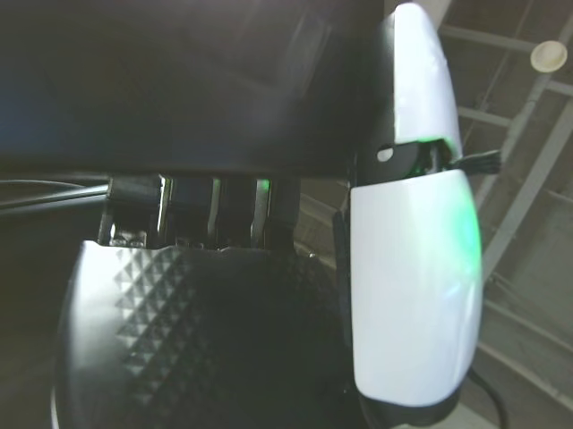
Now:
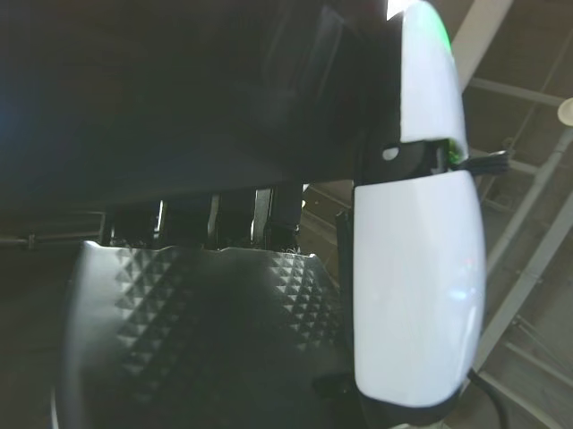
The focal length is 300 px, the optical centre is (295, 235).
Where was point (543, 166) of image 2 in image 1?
[516, 118]
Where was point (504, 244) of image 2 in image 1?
[479, 202]
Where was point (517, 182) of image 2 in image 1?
[490, 136]
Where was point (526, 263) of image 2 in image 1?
[502, 219]
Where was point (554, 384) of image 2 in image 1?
[531, 336]
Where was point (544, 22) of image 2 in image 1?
out of view
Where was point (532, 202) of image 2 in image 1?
[506, 156]
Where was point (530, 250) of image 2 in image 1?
[505, 206]
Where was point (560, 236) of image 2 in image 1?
[534, 190]
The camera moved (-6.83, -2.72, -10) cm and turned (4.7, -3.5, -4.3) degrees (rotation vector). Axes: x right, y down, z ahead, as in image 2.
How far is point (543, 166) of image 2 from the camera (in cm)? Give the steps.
Same point in image 1: (516, 118)
Lens distortion: too large to triangulate
Depth ≈ 172.0 cm
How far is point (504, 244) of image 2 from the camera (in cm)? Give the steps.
Same point in image 1: (479, 202)
Lens distortion: small
Corrected for the turn = (479, 202) rotated by (-4.7, 3.5, 4.3) degrees = (506, 241)
Parallax in y = 241 - 244 = -3 px, too small to triangulate
Depth ≈ 182.2 cm
